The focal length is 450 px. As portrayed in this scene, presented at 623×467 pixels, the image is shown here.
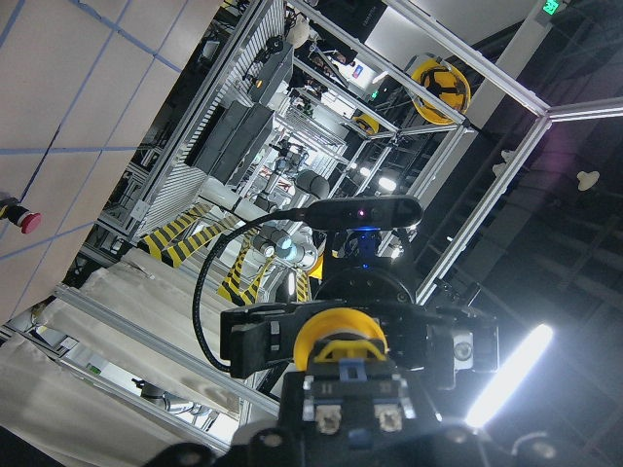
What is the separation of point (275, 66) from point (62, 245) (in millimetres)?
1512

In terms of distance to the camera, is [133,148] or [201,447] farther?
[133,148]

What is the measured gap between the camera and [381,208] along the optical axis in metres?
0.32

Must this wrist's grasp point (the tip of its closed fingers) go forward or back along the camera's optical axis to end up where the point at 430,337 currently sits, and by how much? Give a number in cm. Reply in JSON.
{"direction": "forward", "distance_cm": 6.9}

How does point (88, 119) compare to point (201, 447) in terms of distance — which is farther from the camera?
point (88, 119)

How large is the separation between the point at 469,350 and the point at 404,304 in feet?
0.20

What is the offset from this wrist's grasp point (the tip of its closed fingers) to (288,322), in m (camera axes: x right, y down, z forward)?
(-0.027, -0.007, 0.102)

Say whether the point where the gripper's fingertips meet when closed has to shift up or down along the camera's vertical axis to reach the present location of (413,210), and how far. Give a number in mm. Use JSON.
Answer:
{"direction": "up", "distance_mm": 75}

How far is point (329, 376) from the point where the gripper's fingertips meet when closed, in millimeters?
23

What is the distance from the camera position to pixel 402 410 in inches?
4.80

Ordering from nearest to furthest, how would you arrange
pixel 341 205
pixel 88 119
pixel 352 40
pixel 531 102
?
pixel 341 205
pixel 88 119
pixel 531 102
pixel 352 40

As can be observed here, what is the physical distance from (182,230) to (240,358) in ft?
7.86

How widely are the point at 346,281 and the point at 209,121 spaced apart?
6.233 feet

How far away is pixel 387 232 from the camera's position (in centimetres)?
32.8

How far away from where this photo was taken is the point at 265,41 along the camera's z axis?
2065mm

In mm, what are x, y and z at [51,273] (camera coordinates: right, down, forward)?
(-692, 102, 1187)

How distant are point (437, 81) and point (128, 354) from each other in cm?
196.1

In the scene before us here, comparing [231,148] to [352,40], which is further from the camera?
[231,148]

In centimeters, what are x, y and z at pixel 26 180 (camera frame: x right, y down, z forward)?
(-49.3, -9.4, 77.3)

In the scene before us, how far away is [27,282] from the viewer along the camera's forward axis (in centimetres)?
106.6

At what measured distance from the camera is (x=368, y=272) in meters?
0.30

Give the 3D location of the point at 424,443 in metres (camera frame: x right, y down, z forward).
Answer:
(0.027, 0.051, 0.110)

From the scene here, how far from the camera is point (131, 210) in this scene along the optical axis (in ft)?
6.30

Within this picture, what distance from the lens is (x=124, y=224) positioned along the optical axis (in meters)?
1.94

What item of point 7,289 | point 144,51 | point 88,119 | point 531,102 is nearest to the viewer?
point 88,119

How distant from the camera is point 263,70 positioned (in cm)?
227.9

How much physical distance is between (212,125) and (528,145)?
137.0cm
